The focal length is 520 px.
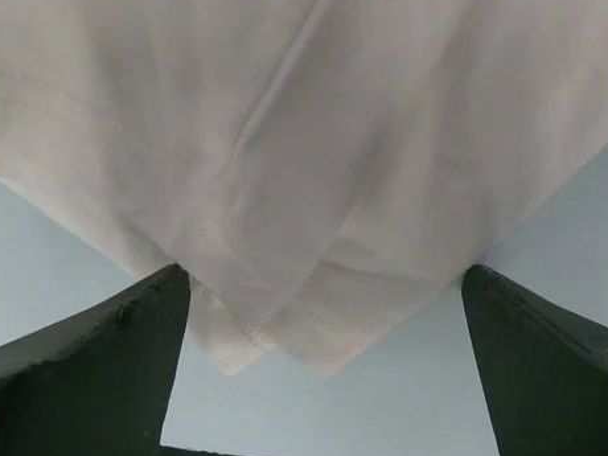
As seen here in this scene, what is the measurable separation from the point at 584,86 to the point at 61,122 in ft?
0.430

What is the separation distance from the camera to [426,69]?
0.394 feet

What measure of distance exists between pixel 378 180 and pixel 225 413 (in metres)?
0.109

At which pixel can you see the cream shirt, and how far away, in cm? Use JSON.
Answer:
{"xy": [337, 98], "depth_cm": 12.3}

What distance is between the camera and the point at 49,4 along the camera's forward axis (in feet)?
0.416

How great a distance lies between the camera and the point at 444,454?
0.185 metres

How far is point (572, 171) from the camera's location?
0.127 metres

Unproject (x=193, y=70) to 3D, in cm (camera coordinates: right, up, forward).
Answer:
(-2.7, 3.9, 12.9)

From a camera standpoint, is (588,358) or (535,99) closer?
(588,358)

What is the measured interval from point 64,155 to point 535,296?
12.5cm

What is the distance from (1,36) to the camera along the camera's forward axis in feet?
0.429

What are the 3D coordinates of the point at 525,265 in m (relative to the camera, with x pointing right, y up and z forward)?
(0.064, -0.011, 0.145)

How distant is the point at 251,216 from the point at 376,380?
76 mm

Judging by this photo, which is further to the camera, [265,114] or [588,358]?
[265,114]

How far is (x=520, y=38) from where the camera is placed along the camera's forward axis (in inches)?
4.55

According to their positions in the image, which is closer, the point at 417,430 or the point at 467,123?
the point at 467,123

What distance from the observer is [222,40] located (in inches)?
4.91

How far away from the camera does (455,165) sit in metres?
0.130
